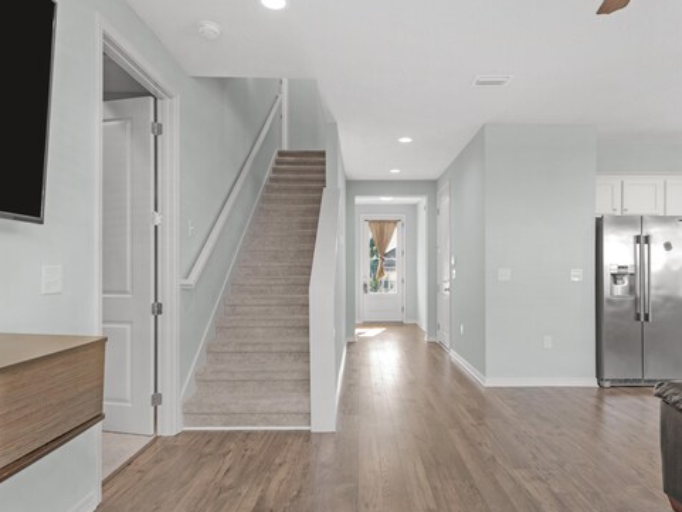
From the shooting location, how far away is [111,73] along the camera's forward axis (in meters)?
3.09

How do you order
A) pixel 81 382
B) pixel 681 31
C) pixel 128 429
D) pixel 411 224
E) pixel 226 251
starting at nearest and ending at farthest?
pixel 81 382, pixel 681 31, pixel 128 429, pixel 226 251, pixel 411 224

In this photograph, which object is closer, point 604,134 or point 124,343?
point 124,343

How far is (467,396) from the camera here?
396 cm

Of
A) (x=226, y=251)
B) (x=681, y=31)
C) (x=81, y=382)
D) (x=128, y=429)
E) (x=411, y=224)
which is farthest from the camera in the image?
(x=411, y=224)

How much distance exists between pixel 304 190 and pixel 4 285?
3.84 metres

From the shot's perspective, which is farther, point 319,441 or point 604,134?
point 604,134

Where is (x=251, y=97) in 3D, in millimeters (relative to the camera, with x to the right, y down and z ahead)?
(-995, -1786, 5224)

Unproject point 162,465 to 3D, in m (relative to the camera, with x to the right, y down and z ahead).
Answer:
(-1.02, 1.21, 2.64)

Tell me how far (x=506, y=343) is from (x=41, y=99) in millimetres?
4020

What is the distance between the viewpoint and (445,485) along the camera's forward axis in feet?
7.48

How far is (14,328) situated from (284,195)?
372 cm

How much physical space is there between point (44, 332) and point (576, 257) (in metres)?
4.30

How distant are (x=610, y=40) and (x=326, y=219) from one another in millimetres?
2305

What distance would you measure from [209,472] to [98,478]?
1.78 feet

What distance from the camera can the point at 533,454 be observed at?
2658mm

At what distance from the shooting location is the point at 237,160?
4.58 meters

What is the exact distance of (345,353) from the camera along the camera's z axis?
18.9ft

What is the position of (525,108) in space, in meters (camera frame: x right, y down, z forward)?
(1.65, -1.31, 3.97)

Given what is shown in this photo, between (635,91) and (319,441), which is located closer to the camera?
(319,441)

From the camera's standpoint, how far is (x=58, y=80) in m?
2.00

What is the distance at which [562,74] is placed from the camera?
3.26 meters

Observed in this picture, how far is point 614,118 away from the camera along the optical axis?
4181mm
